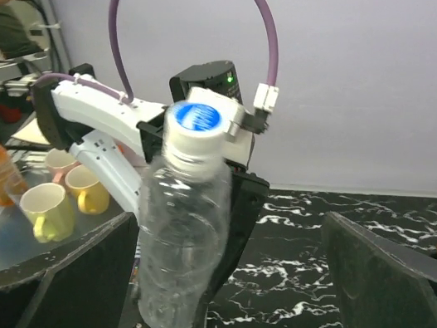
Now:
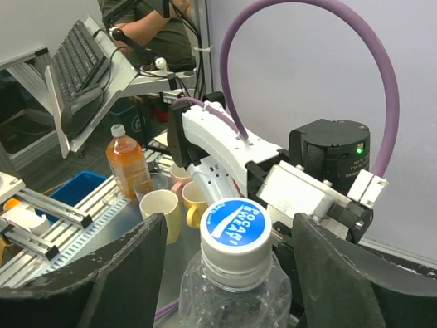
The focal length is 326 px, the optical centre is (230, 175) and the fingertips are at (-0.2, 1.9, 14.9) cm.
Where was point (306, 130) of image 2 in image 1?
[183, 75]
